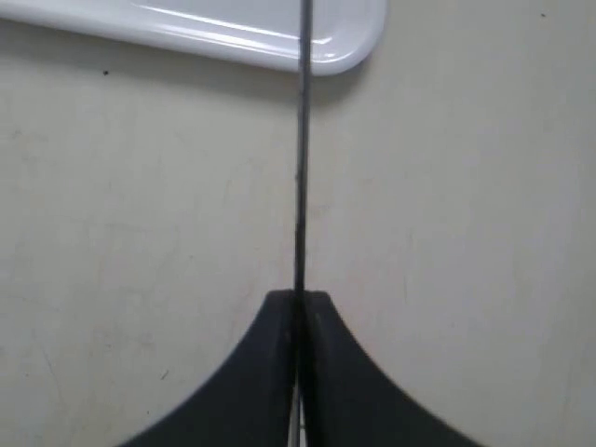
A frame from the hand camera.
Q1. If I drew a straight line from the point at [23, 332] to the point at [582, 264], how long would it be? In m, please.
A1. Roughly 0.273 m.

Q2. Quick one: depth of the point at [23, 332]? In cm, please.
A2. I'd say 18.8 cm.

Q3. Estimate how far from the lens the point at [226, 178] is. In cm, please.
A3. Somewhere near 20.6 cm.

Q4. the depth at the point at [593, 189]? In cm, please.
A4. That's 25.1 cm.

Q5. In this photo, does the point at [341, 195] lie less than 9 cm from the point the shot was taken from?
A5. nope

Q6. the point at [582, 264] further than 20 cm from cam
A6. yep

